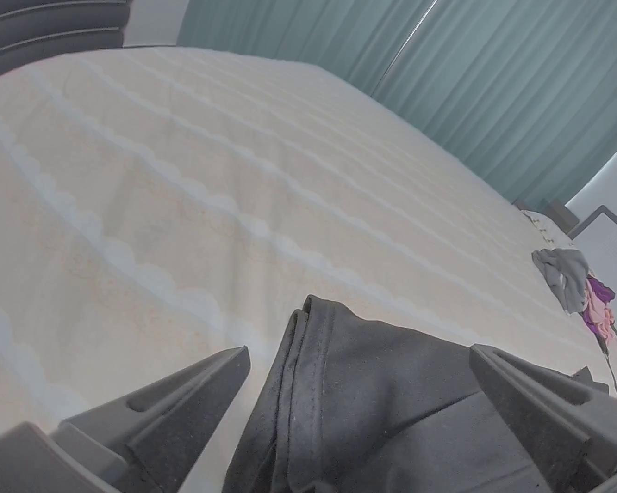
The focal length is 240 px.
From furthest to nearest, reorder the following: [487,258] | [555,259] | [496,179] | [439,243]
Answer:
1. [496,179]
2. [555,259]
3. [487,258]
4. [439,243]

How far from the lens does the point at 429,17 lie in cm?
93.2

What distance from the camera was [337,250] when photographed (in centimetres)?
20.7

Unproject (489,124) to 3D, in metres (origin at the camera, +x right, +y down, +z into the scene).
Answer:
(1.149, -0.814, 1.162)

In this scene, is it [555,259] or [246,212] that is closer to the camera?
[246,212]

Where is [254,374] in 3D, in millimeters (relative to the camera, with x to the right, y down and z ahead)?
(-30, 66, 119)

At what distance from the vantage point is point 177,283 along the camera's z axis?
0.133 metres

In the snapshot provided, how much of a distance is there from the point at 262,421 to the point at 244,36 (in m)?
2.148

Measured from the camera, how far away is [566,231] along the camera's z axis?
42.19 inches

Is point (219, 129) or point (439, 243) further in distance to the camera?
point (439, 243)

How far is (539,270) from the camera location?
47.2 cm

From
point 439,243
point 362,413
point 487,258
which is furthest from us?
point 487,258

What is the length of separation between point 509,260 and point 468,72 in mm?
1384

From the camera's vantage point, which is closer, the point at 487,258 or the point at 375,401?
the point at 375,401

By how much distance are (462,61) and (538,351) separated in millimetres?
1620

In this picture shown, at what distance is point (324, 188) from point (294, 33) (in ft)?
5.610

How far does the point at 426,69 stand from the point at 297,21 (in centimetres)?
91.2

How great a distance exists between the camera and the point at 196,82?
1.037 feet

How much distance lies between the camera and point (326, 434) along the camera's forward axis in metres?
0.104

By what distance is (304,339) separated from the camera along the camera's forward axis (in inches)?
5.46

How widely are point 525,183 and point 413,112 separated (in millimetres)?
1032

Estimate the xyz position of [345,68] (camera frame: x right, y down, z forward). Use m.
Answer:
(0.191, -1.160, 1.318)

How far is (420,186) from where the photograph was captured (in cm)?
41.9
